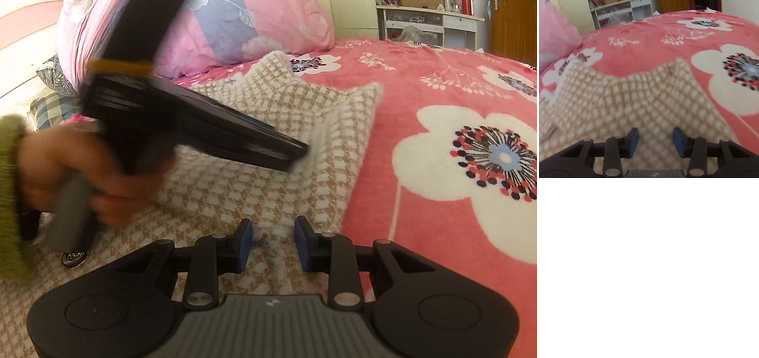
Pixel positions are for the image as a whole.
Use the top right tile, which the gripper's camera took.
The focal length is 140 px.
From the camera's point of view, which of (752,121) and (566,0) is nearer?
(752,121)

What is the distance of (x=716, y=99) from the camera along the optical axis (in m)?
0.196

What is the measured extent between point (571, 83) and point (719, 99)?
9.11 inches

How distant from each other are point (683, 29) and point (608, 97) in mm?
445

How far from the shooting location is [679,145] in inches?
4.17

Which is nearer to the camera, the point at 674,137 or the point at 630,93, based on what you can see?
the point at 674,137

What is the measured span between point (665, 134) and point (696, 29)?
0.473 meters

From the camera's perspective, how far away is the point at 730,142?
0.083 meters

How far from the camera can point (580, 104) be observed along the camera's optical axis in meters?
0.186

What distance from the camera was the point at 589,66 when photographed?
38.3 centimetres

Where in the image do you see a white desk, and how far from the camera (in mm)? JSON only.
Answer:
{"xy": [623, 9], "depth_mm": 1646}

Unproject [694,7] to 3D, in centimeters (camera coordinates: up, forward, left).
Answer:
(151.3, 222.5, -81.3)

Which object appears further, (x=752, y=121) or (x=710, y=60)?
(x=710, y=60)

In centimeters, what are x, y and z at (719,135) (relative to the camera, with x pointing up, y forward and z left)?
(-4.4, 11.8, -6.7)

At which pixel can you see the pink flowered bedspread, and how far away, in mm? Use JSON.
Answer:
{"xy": [692, 30], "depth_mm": 471}

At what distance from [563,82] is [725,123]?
0.245 m

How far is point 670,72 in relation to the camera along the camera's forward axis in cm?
20.5

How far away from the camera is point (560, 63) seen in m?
0.467

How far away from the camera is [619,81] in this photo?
0.654ft
